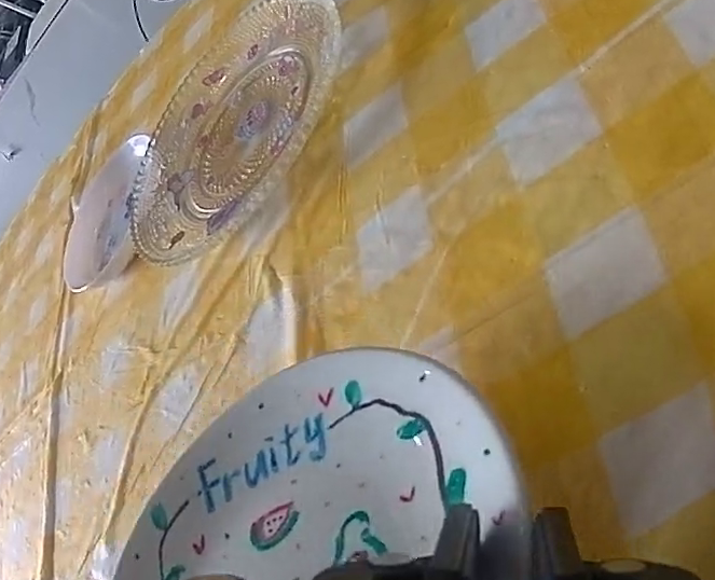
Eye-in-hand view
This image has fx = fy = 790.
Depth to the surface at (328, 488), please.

19.2 centimeters

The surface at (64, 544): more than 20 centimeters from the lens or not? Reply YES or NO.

YES

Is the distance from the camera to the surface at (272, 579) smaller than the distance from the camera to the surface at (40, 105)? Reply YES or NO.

YES

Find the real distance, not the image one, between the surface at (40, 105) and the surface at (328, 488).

179.1 centimeters

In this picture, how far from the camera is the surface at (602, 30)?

23.9 centimeters

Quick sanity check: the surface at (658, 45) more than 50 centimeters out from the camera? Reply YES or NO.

NO

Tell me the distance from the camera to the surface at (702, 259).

18.2 centimeters

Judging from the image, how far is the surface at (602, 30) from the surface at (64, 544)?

34.5 centimeters

